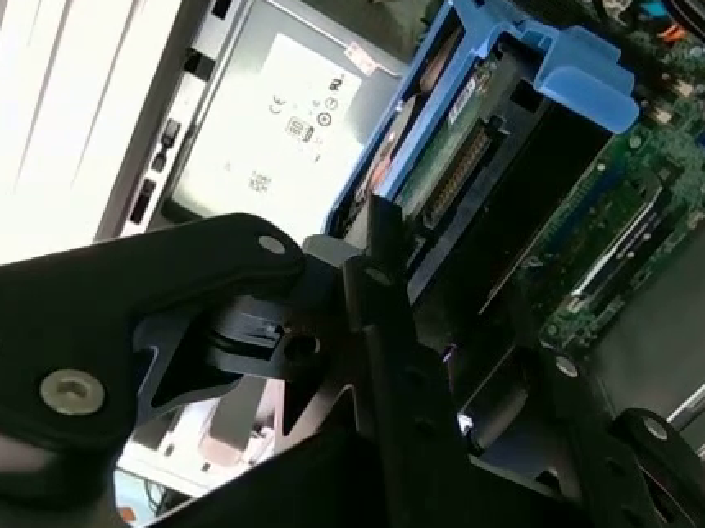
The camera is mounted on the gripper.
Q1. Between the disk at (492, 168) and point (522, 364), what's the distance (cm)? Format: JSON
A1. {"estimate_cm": 3.9}

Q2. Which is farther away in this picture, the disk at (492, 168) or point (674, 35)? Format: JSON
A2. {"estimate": "point (674, 35)"}

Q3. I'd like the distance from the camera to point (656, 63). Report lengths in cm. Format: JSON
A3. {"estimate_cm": 41.8}

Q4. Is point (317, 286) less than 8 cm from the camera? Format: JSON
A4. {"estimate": false}

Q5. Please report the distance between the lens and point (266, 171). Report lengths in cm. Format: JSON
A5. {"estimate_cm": 32.9}

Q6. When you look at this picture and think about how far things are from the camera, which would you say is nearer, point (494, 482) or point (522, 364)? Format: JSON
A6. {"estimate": "point (494, 482)"}

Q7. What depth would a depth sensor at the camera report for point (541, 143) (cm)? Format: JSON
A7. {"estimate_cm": 12.5}

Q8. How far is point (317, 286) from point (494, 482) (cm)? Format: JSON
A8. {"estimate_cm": 4.7}

